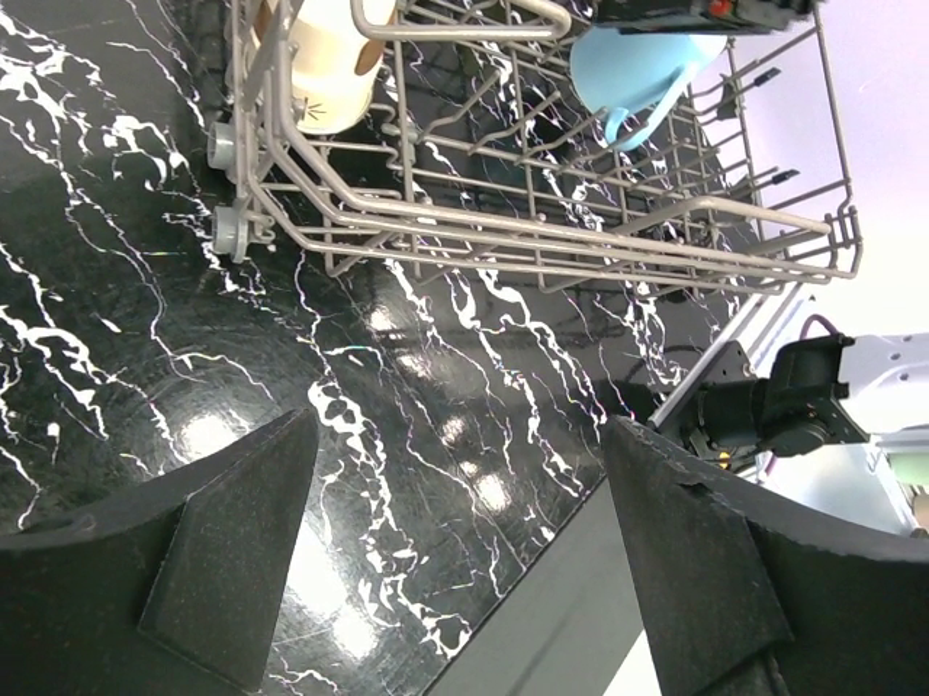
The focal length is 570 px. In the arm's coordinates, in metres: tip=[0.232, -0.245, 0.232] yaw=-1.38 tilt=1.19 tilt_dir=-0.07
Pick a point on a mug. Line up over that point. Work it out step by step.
Mug: pixel (337, 64)
Where the gripper would land: (255, 463)
Gap right in the picture ≈ -0.006 m, after correcting for the viewing angle (in raw pixels, the point is right of the landing spot)
Gap up in the picture ≈ 0.195 m
Picture right, in the arm's axes = (cos(yaw), sin(yaw)) = (cos(-1.38), sin(-1.38)) = (0.190, -0.982)
Picture up, in the arm's axes = (-sin(yaw), cos(yaw)) = (0.982, 0.190)
Move = gap right × picture right + gap up × picture up = -0.006 × (0.190, -0.982) + 0.195 × (0.982, 0.190) = (0.190, 0.043) m
Goal = tip + move = (0.232, -0.245) + (0.190, 0.043) = (0.422, -0.202) m
Distance to move = √(0.190² + 0.043²) = 0.195 m
Lined up to begin with (within 0.02 m)? 0.195 ≥ 0.02, so no
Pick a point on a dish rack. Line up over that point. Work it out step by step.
Dish rack: pixel (504, 181)
Where the gripper would land: (255, 463)
Gap right in the picture ≈ 0.177 m
Gap up in the picture ≈ 0.241 m
Picture right, in the arm's axes = (cos(yaw), sin(yaw)) = (cos(-1.38), sin(-1.38)) = (0.190, -0.982)
Picture up, in the arm's axes = (-sin(yaw), cos(yaw)) = (0.982, 0.190)
Move = gap right × picture right + gap up × picture up = 0.177 × (0.190, -0.982) + 0.241 × (0.982, 0.190) = (0.270, -0.128) m
Goal = tip + move = (0.232, -0.245) + (0.270, -0.128) = (0.502, -0.373) m
Distance to move = √(0.270² + (-0.128)²) = 0.299 m
Lined up to begin with (within 0.02 m)? 0.299 ≥ 0.02, so no
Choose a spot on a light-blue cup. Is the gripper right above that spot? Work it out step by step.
Light-blue cup: pixel (624, 73)
Where the gripper would land: (255, 463)
Gap right in the picture ≈ 0.233 m
Gap up in the picture ≈ 0.317 m
Picture right, in the arm's axes = (cos(yaw), sin(yaw)) = (cos(-1.38), sin(-1.38)) = (0.190, -0.982)
Picture up, in the arm's axes = (-sin(yaw), cos(yaw)) = (0.982, 0.190)
Move = gap right × picture right + gap up × picture up = 0.233 × (0.190, -0.982) + 0.317 × (0.982, 0.190) = (0.356, -0.169) m
Goal = tip + move = (0.232, -0.245) + (0.356, -0.169) = (0.588, -0.414) m
Distance to move = √(0.356² + (-0.169)²) = 0.394 m
Lined up (within 0.02 m)? 0.394 ≥ 0.02, so no
